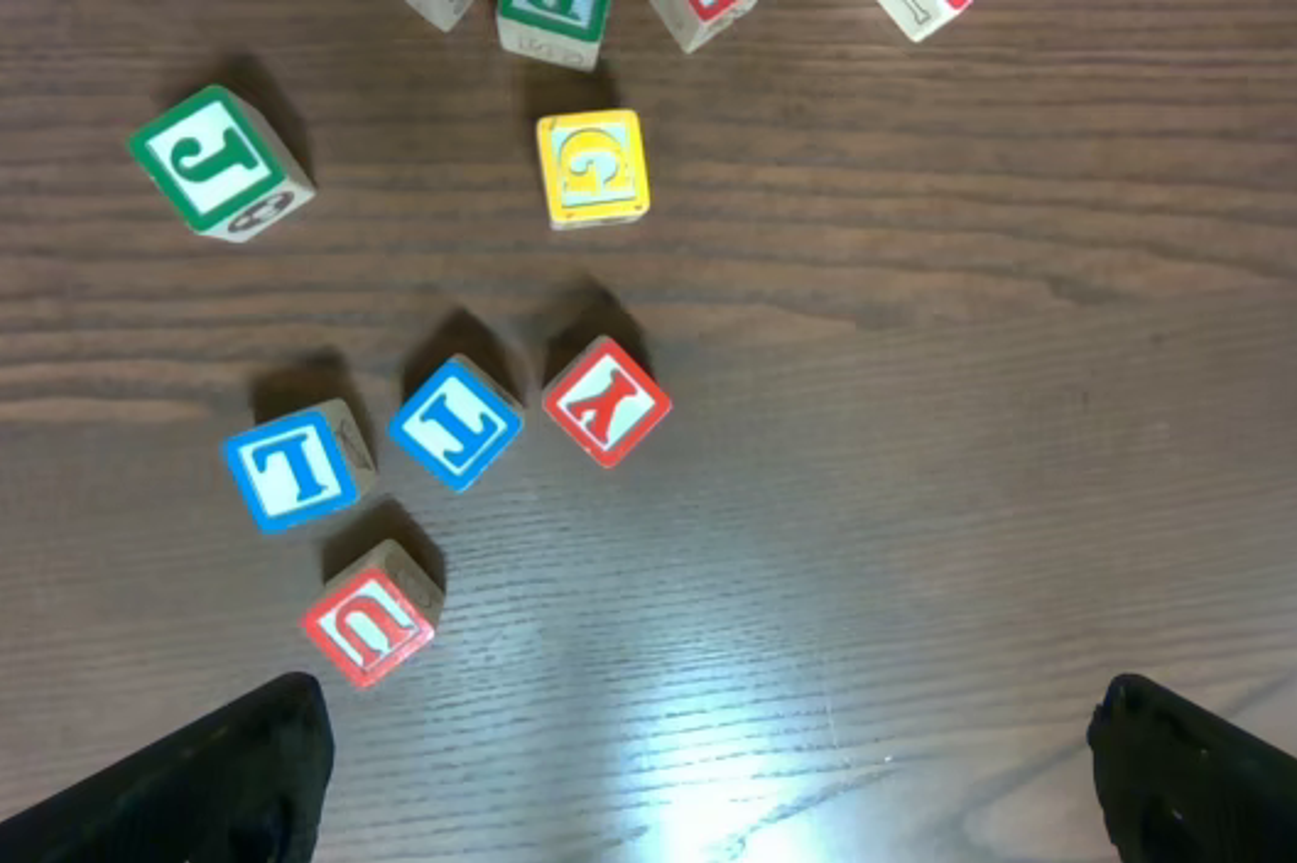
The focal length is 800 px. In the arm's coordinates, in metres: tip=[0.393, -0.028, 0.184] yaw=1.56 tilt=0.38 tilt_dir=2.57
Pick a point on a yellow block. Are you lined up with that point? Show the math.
Yellow block: pixel (592, 145)
Spot straight below the gripper: (588, 463)
Offset right in the image ≈ 0.000 m
Offset up in the image ≈ 0.101 m
Image right, in the arm's axes = (cos(yaw), sin(yaw)) = (cos(1.56), sin(1.56)) = (0.011, 1.000)
Image up, in the arm's axes = (-sin(yaw), cos(yaw)) = (-1.000, 0.011)
Move = offset right × image right + offset up × image up = 0.000 × (0.011, 1.000) + 0.101 × (-1.000, 0.011) = (-0.101, 0.001) m
Goal = tip + move = (0.393, -0.028) + (-0.101, 0.001) = (0.292, -0.027) m
Length of the move = √((-0.101)² + 0.001²) = 0.101 m
Lined up (within 0.02 m)? 0.101 ≥ 0.02, so no
